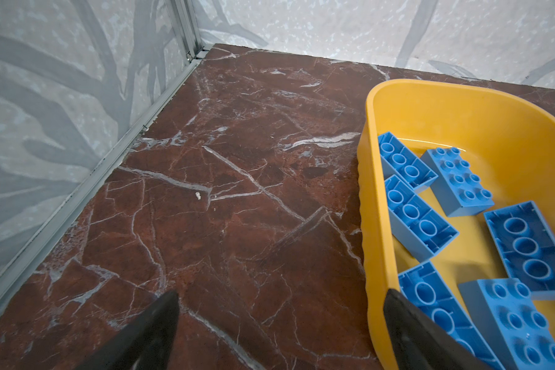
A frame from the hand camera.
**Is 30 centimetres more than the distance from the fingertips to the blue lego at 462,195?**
Yes

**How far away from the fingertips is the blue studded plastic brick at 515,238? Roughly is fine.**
Measured at the fingertips, my distance to the blue studded plastic brick at 515,238 is 21 centimetres.

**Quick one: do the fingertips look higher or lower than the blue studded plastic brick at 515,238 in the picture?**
The fingertips are lower in the picture.

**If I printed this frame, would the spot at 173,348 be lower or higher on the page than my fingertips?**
The spot at 173,348 is lower in the frame.

